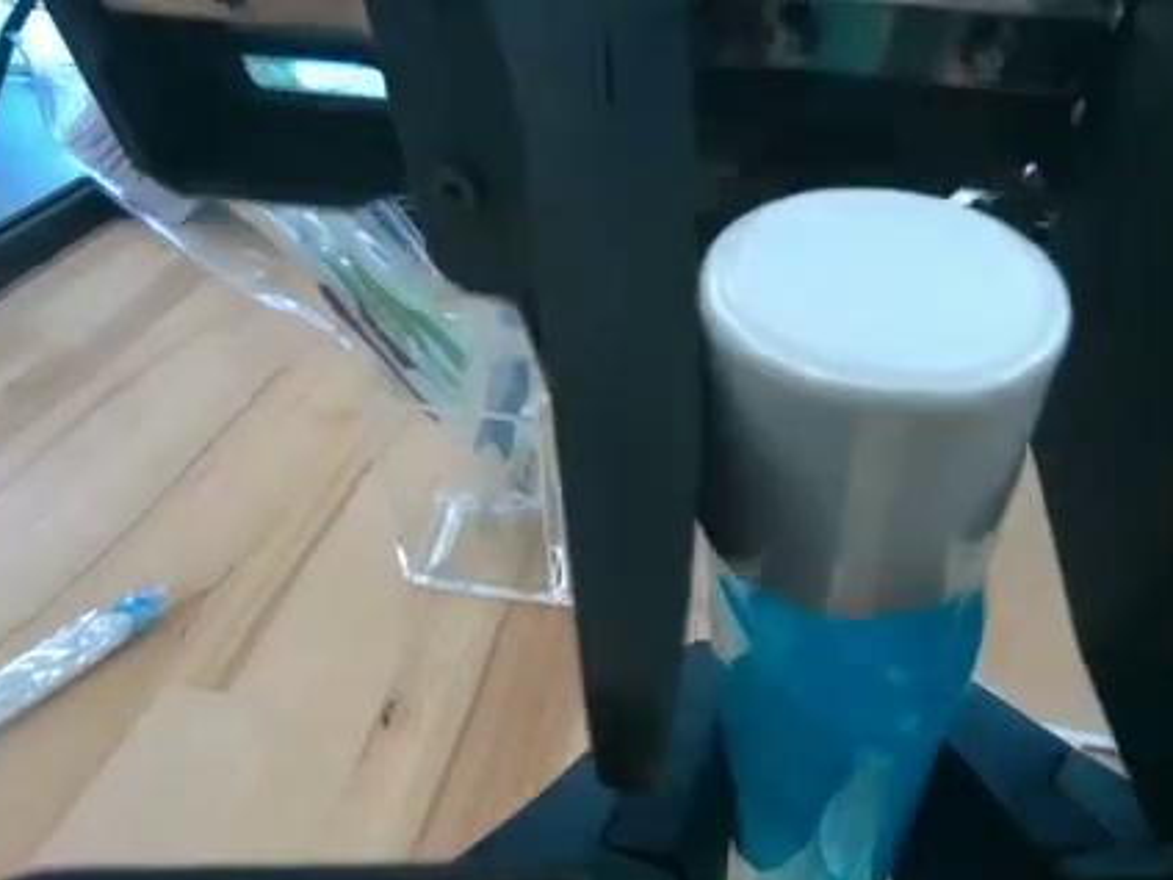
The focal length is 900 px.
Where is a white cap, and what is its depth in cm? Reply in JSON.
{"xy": [886, 308], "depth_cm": 5.7}
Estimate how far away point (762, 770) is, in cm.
8.0
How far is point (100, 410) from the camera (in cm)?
38.5
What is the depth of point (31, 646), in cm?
28.7
